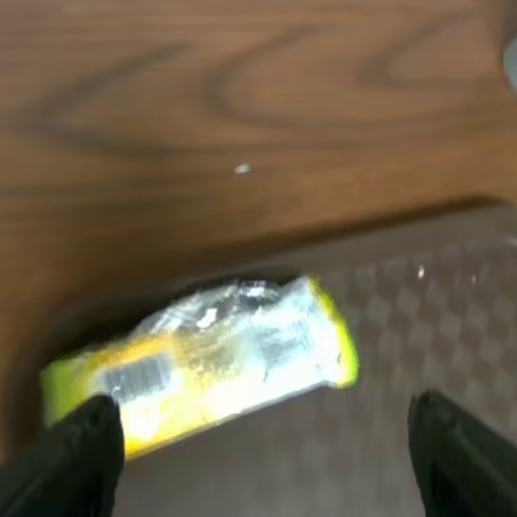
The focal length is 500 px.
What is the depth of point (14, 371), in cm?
20.7
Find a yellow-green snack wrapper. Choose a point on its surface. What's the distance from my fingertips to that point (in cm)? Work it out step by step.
Where the fingertips would meet: pixel (256, 419), depth ~ 9.5 cm
Yellow-green snack wrapper: pixel (205, 366), depth ~ 20.3 cm
Forward = object depth - fingertip depth = 20.3 - 9.5 = 10.8 cm
Right of the fingertips ~ -2.2 cm
Down from the fingertips ~ 1.7 cm
Total distance = sqrt(forward**2 + right**2 + down**2) = sqrt(10.8**2 + (-2.2)**2 + 1.7**2) = 11.2 cm
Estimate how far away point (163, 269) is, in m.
0.237
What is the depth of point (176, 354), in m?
0.204
